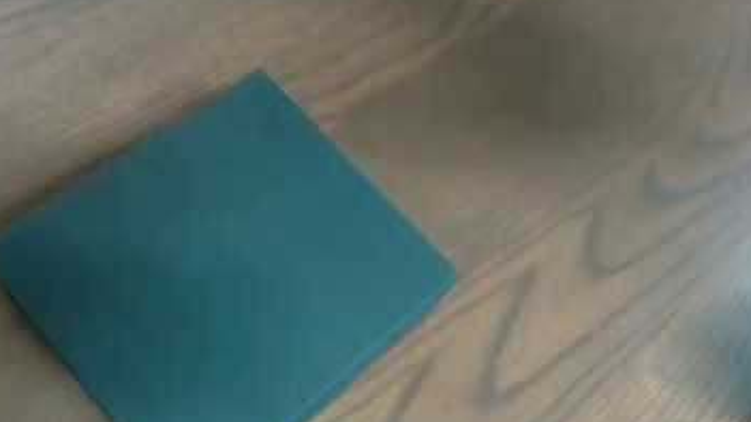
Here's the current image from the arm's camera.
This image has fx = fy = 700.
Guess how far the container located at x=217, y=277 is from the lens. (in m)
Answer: Approximately 0.384 m.
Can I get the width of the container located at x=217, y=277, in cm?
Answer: It's about 20.1 cm across.
